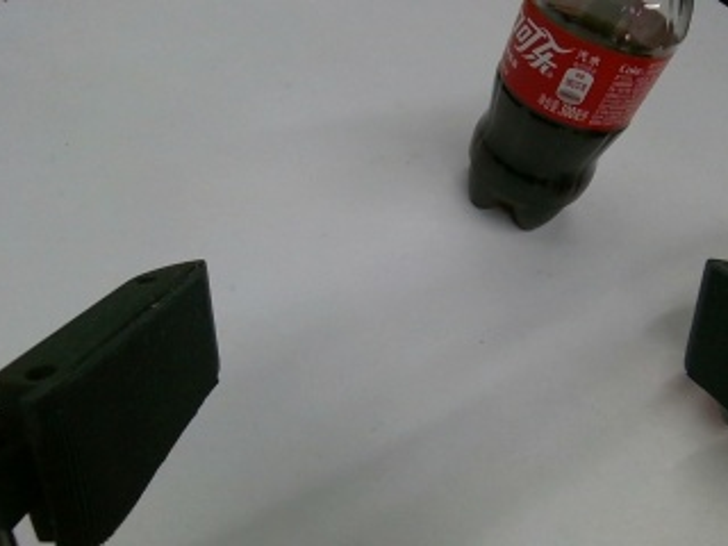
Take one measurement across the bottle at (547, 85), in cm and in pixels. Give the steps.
True size ≈ 5.7 cm
Opposite edges: (501, 62), (627, 125)
Size in the image = √((627 - 501)² + (125 - 62)²) = 141 px
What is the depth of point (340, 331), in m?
0.196
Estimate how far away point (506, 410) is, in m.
0.191
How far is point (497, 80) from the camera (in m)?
0.211
